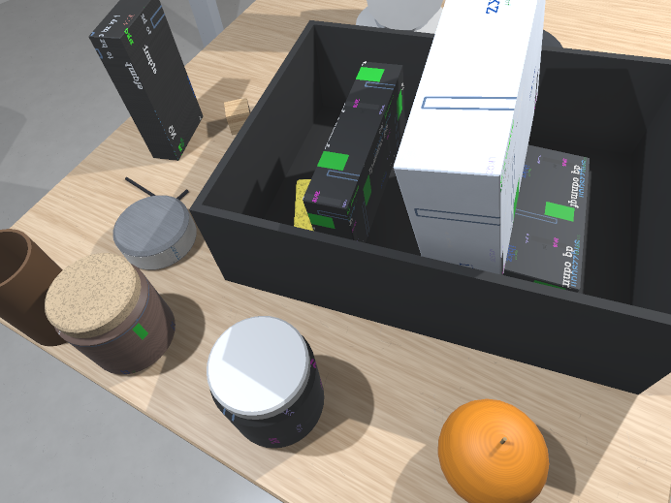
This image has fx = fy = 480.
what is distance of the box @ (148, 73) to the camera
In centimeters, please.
approximately 52.8 cm

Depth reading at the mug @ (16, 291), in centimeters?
approximately 40.3 cm

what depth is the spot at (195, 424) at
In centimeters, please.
approximately 42.5 cm

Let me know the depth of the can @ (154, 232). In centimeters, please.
approximately 50.8 cm

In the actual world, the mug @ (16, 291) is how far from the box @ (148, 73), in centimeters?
approximately 27.4 cm

